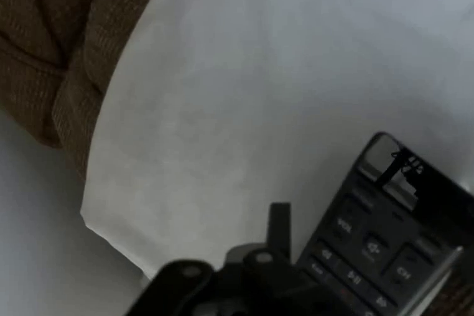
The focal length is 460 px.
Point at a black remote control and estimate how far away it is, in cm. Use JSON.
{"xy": [405, 222], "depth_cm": 15.7}
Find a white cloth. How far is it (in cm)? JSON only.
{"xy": [297, 53], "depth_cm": 18.8}
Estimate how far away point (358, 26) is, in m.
0.18
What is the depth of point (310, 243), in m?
0.17
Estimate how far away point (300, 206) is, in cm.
19.1
